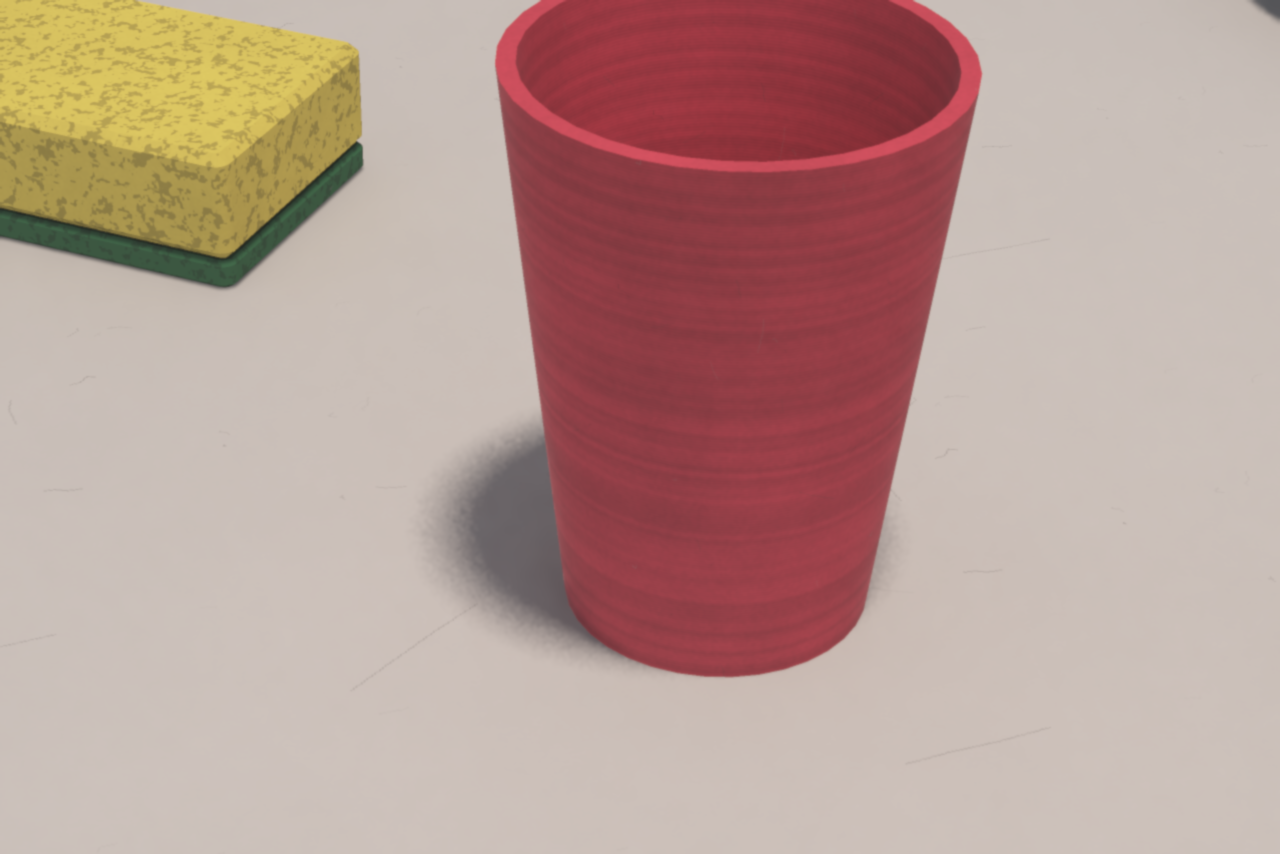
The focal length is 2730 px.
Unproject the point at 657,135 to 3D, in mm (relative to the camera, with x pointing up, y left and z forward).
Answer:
(47, -3, 435)

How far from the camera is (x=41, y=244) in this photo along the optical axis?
0.54 metres

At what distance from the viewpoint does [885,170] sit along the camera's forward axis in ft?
1.23

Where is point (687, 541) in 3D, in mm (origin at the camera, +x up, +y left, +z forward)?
(-17, -7, 411)

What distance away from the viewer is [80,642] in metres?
0.43

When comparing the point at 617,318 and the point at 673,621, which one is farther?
the point at 673,621

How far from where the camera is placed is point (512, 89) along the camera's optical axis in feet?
1.27

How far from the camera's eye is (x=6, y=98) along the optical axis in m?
0.53

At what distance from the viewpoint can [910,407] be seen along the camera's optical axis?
0.50 meters

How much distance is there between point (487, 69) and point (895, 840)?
26.7 cm

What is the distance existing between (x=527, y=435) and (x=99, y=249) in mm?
105

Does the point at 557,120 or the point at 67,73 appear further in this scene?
the point at 67,73

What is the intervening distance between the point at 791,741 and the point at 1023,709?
0.123 feet

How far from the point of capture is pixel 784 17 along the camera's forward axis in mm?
428

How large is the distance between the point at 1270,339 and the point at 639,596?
16.1 centimetres

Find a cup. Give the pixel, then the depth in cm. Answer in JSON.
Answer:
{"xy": [728, 301], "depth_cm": 38.2}

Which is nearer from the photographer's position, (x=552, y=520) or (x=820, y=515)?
(x=820, y=515)

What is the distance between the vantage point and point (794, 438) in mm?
400
